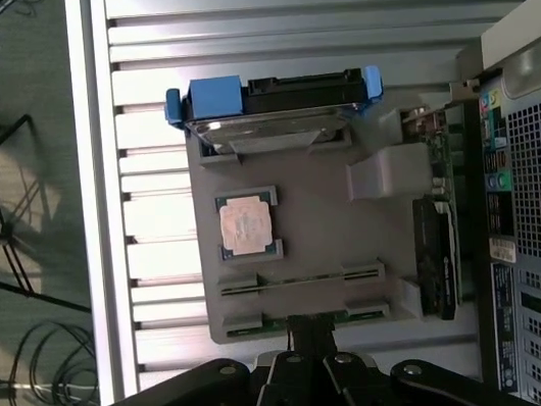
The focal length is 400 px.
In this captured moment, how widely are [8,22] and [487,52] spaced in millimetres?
1394

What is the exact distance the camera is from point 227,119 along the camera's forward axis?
213 millimetres

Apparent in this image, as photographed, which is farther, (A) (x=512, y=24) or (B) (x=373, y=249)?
(B) (x=373, y=249)

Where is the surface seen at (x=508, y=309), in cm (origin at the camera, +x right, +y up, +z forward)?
(21.2, -9.5, 34.7)

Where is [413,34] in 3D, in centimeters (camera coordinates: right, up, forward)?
(13.3, 15.6, 36.5)

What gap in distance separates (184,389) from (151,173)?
0.977 feet

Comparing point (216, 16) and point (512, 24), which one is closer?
point (512, 24)

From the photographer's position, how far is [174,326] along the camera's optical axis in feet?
1.212

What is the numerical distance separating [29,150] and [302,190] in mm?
1149

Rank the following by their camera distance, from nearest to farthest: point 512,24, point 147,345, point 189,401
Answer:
point 189,401, point 512,24, point 147,345

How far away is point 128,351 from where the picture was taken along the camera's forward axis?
1.212 feet

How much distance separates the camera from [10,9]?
4.017ft

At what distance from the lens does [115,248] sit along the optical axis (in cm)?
36.8

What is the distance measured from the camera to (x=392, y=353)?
36.6 centimetres

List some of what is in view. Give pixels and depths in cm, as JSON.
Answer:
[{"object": "grey floor", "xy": [20, 362], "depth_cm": 123.4}, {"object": "square silver processor chip", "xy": [244, 226], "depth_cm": 34.4}]

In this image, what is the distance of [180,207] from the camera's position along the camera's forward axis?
36.6 centimetres

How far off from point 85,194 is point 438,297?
31.2 cm

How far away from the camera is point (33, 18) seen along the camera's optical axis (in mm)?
1218
